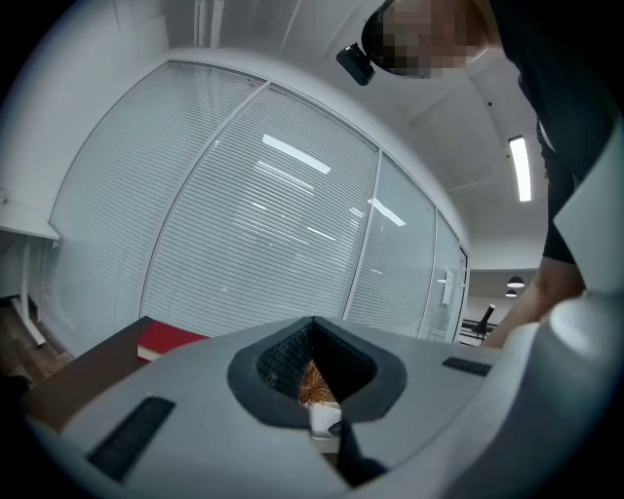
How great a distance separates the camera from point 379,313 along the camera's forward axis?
3.115 feet

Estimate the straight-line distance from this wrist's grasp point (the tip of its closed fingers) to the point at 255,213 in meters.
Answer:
0.660

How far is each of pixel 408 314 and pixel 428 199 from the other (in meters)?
1.251

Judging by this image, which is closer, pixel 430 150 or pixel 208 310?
pixel 208 310

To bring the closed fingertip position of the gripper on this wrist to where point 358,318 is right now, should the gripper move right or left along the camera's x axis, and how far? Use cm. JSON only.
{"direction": "right", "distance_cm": 28.2}

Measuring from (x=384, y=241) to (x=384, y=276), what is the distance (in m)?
0.252

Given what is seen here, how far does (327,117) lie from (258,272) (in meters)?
1.166

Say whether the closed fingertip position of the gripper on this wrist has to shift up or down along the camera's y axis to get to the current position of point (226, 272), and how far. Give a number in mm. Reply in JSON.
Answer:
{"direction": "down", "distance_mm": 53}

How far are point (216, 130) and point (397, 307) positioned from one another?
167.9 cm

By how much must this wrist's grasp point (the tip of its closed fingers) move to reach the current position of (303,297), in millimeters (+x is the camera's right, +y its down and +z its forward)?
(-57, 204, 634)

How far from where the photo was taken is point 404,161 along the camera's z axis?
1218mm

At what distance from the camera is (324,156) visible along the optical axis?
840 millimetres

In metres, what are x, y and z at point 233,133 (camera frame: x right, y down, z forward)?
(-0.430, -0.627, 0.617)

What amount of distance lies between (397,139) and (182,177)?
184.8 cm

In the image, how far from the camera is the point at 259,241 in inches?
26.35

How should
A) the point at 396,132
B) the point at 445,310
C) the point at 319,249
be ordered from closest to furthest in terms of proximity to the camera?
the point at 319,249, the point at 396,132, the point at 445,310

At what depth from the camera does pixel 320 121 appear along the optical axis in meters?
0.850

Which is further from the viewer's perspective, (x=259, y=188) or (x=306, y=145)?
(x=306, y=145)

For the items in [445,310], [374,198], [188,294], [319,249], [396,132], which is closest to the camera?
[188,294]

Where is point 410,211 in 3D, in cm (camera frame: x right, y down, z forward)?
(88.7, -33.4, 117.3)

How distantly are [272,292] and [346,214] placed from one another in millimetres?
617

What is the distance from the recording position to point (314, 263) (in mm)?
778

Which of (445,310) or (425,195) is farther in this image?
(445,310)

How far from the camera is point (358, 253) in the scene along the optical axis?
2.935 feet

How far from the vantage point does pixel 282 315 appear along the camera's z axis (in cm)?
69.3

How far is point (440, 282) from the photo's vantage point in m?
1.400

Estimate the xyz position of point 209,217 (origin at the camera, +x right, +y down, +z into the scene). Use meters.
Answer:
(-0.468, -0.139, 0.576)
